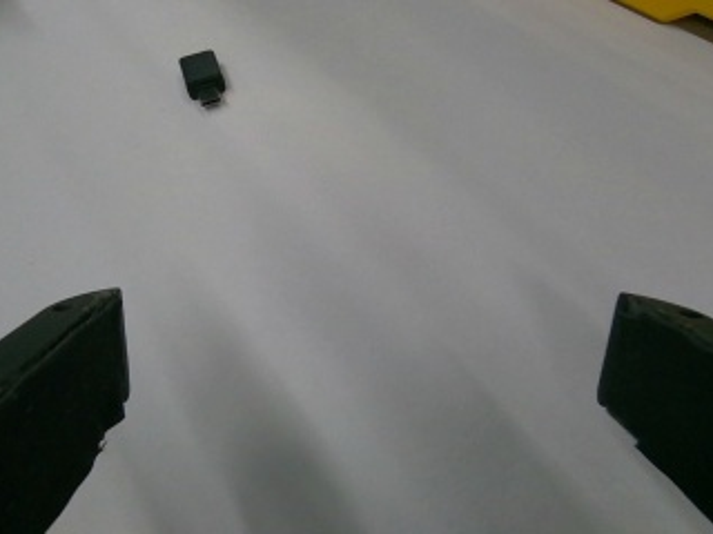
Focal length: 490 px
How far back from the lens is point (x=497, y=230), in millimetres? about 153 mm
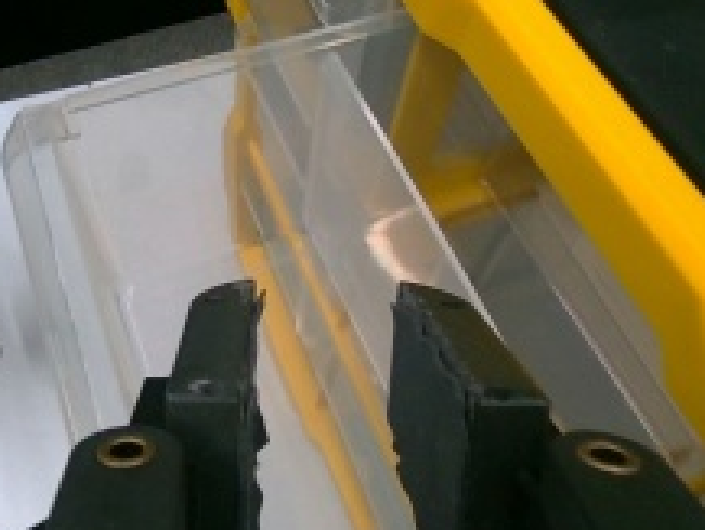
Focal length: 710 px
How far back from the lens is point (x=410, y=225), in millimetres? about 159 mm
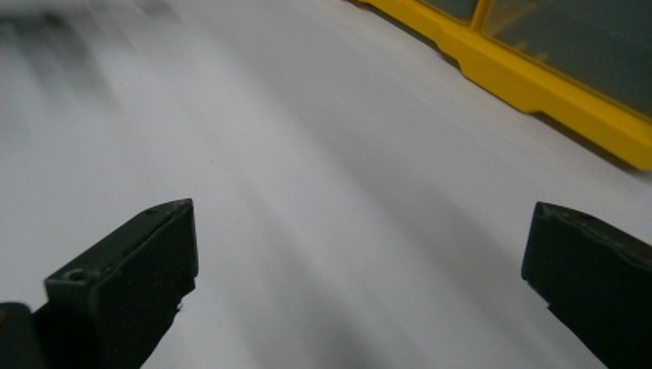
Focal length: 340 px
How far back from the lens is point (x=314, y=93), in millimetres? about 232 mm
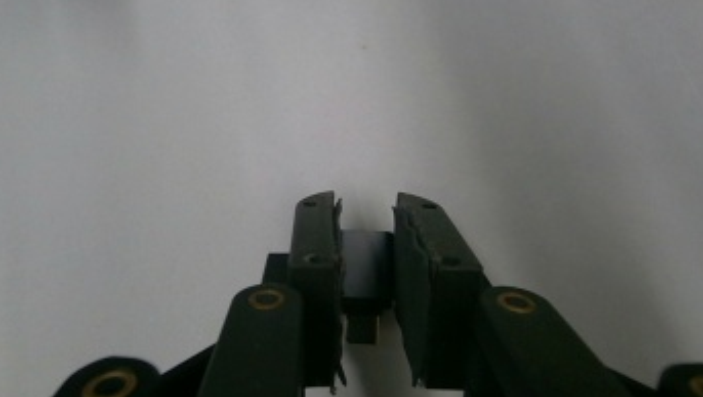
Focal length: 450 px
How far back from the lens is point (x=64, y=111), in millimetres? about 129 mm
